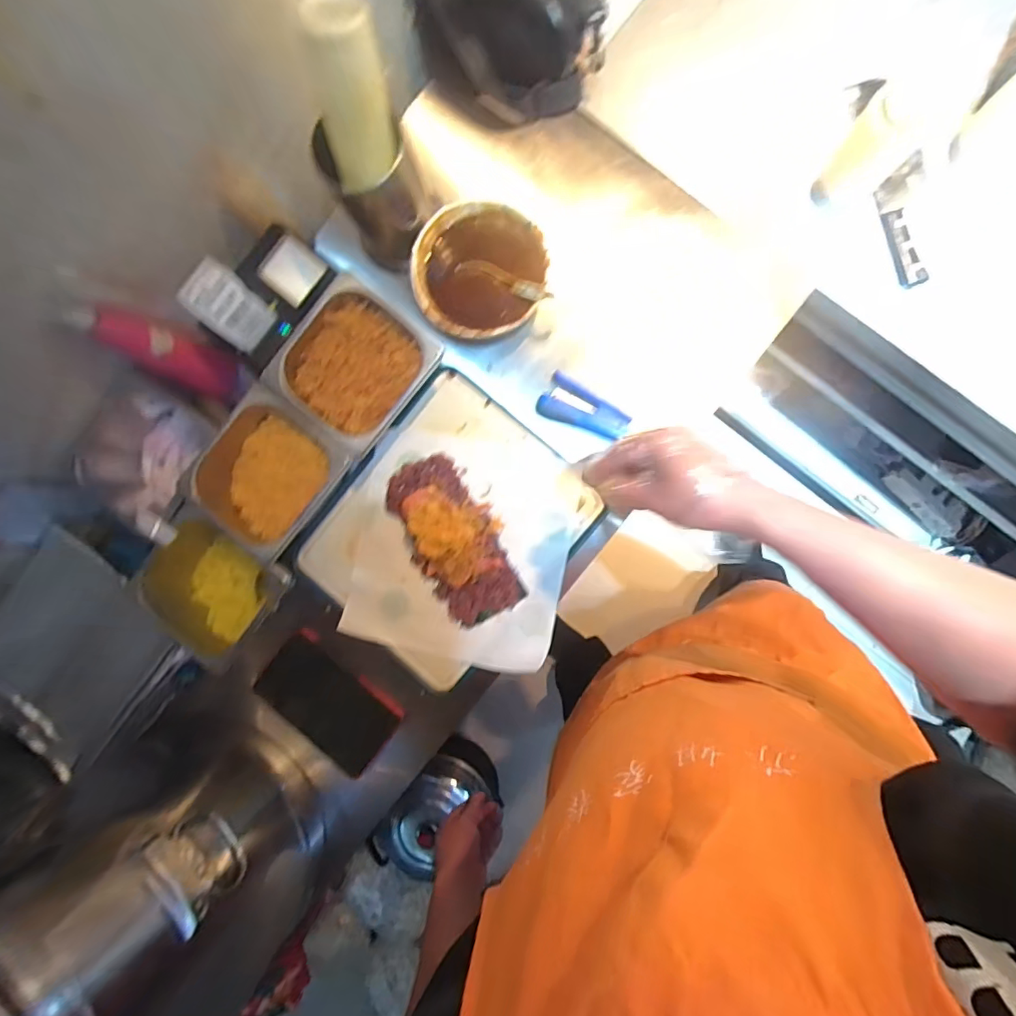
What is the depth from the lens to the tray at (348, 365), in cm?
64.8
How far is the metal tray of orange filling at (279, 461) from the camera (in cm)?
66.7
